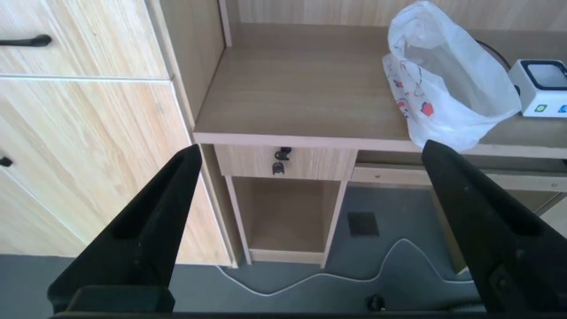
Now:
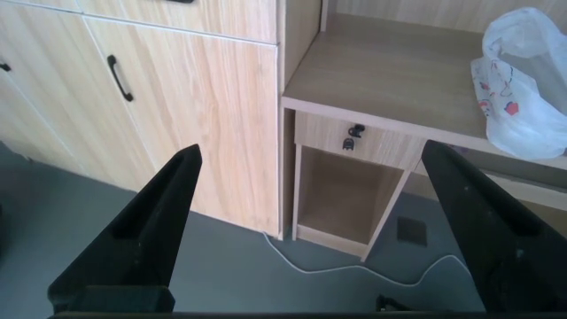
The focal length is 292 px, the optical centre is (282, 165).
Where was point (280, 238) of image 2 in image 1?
[235, 266]
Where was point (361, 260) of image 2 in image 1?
[321, 266]
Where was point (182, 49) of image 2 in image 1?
[57, 98]
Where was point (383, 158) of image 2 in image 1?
[317, 173]
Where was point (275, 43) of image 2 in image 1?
[169, 78]
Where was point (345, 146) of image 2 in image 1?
[275, 171]
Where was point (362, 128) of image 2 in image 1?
[289, 150]
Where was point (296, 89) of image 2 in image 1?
[209, 120]
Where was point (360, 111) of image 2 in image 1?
[282, 134]
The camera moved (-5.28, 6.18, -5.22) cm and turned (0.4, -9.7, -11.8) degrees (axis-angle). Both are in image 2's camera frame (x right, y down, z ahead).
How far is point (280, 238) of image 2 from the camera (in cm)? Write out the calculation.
In image 1: (235, 266)
Lens distortion: small
Corrected for the turn = (235, 266) rotated by (-0.4, 9.7, 11.8) degrees = (265, 260)
Disparity in y = 260 - 238 = 22 px
Pixels from centre = 260 - 165 = 95 px
Depth = (focal length * move down - pixels from centre * move ahead) / disparity = (292 * 6.18 - 95 * (-5.22)) / 22 = (1804.56 - (-495.9)) / 22 = 2300.46 / 22 = 104.6 cm
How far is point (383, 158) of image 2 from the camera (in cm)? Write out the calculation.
In image 1: (317, 173)
Lens distortion: small
Corrected for the turn = (317, 173) rotated by (-0.4, 9.7, 11.8) degrees = (366, 188)
Disparity in y = 188 - 158 = 30 px
Pixels from centre = 188 - 165 = 23 px
Depth = (focal length * move down - pixels from centre * move ahead) / disparity = (292 * 6.18 - 23 * (-5.22)) / 30 = (1804.56 - (-120.06)) / 30 = 1924.62 / 30 = 64.2 cm
